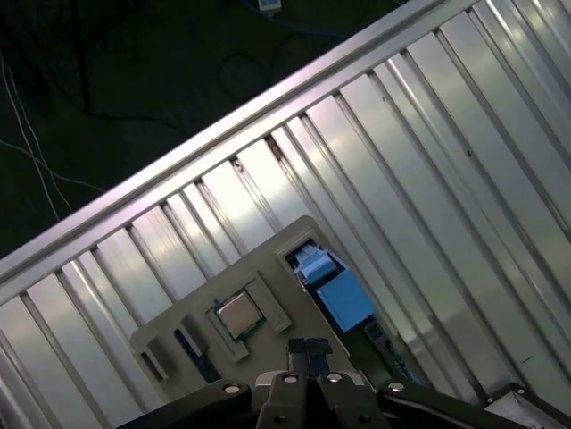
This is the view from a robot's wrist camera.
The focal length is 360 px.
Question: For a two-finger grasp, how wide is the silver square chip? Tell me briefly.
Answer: Probably around 3 cm.

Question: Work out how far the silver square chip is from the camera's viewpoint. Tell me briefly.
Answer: Roughly 32 cm from the viewpoint.

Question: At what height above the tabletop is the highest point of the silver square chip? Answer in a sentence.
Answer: Its top is 2 cm up.

